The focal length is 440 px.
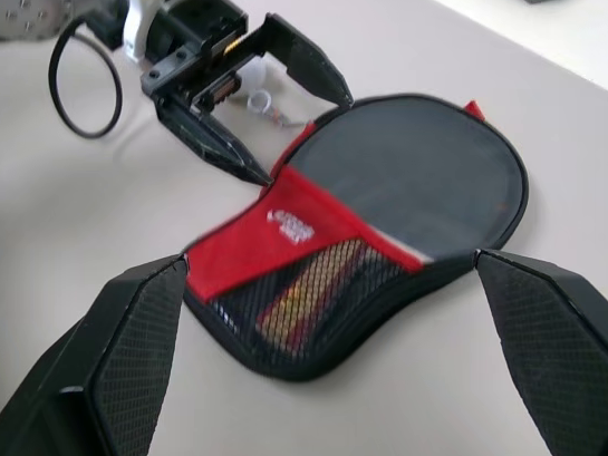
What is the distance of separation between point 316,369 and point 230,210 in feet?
0.428

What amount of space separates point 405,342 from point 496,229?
0.111 meters

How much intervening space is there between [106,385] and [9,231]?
0.312 metres

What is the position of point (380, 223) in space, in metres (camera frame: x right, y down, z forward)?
(0.055, -0.003, 0.321)

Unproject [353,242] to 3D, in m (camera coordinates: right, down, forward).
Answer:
(0.034, 0.010, 0.306)

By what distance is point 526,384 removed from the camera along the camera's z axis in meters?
0.085

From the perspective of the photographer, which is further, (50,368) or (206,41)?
(206,41)

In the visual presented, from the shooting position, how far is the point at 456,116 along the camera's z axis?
38.8 centimetres

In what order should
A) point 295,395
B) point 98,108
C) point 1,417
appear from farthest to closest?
point 98,108
point 295,395
point 1,417

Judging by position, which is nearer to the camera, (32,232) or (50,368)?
(50,368)

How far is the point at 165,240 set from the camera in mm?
306

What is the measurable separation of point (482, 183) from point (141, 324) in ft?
1.065

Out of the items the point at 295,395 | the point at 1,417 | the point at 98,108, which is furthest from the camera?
the point at 98,108

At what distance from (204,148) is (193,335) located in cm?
11.9

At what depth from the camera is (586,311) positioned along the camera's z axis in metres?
0.071

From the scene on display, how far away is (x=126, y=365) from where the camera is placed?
0.067 metres

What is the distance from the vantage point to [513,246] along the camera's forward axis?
0.328 m

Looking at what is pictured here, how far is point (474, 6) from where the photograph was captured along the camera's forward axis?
53.1cm

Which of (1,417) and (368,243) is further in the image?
(368,243)

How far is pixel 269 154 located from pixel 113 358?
304mm

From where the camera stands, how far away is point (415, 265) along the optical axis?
0.982ft

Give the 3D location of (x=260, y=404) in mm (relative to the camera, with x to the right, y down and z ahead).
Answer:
(-25, 102, 253)

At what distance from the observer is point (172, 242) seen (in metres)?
0.305
